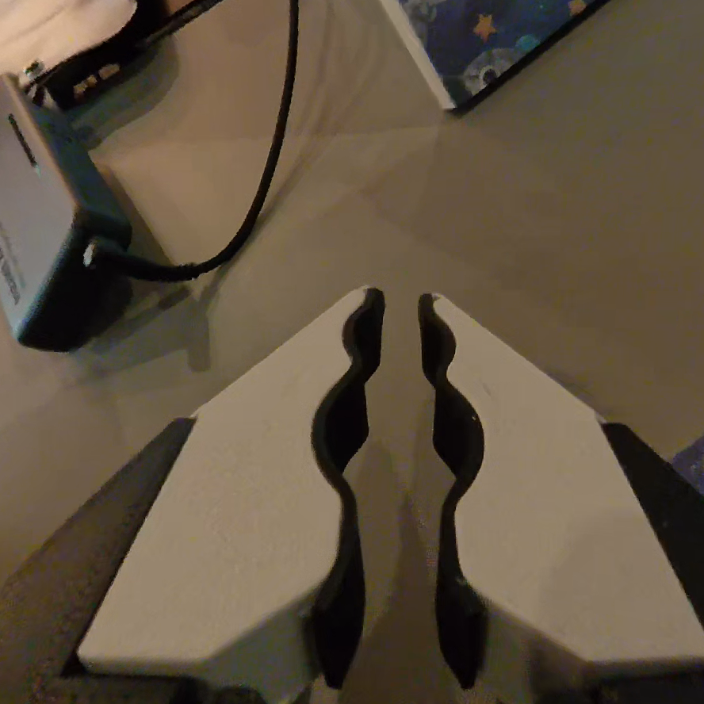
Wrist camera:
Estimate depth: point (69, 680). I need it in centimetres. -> 6.5 cm
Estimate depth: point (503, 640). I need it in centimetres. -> 6.7 cm
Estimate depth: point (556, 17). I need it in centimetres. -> 24.1 cm
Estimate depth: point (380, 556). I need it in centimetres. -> 17.6 cm
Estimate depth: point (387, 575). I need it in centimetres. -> 17.2 cm
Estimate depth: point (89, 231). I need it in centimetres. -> 23.2 cm
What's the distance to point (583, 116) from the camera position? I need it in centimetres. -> 22.5 cm
